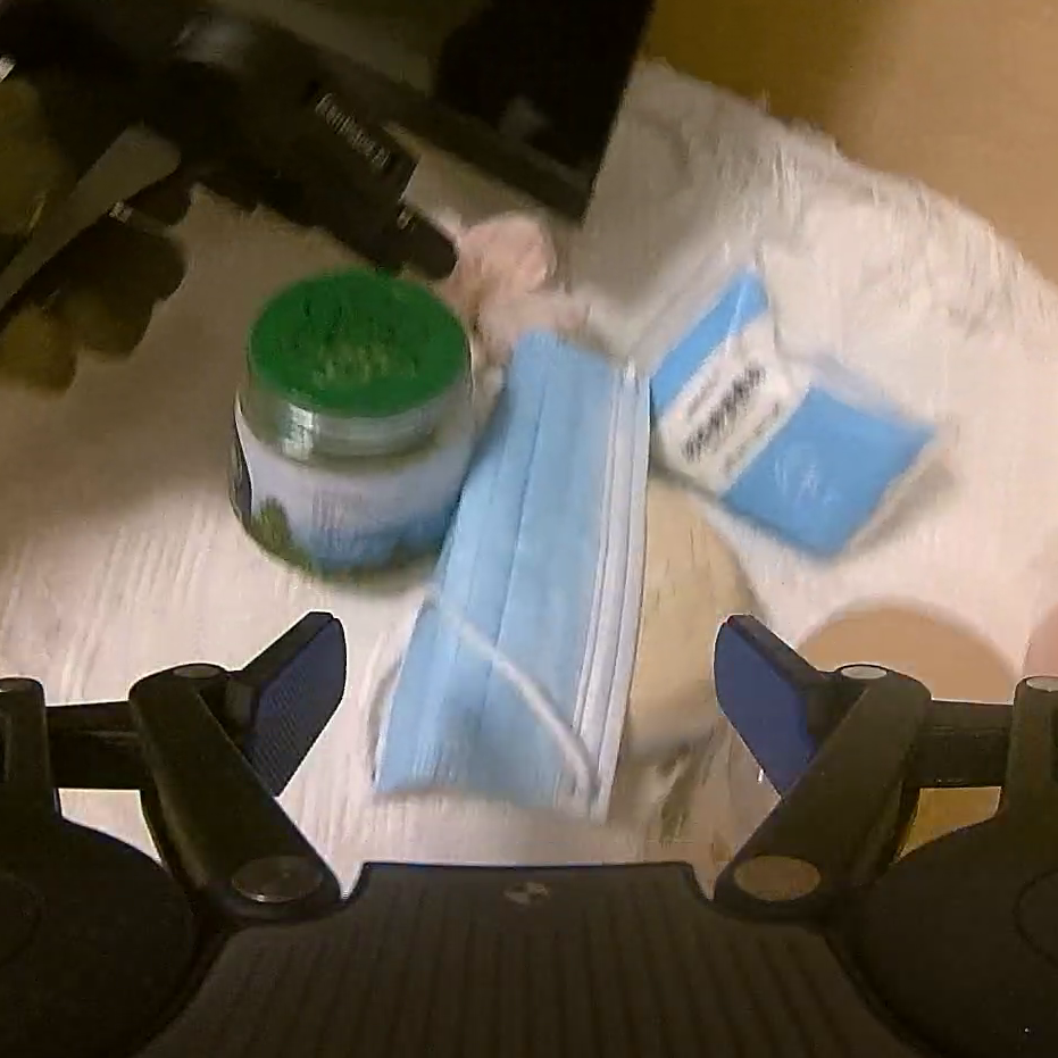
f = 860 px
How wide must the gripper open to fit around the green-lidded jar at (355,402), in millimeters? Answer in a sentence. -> Measured across, the green-lidded jar at (355,402) comes to 73 mm.
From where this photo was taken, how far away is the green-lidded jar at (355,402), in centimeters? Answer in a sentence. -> From the lens, the green-lidded jar at (355,402) is about 23.6 cm away.
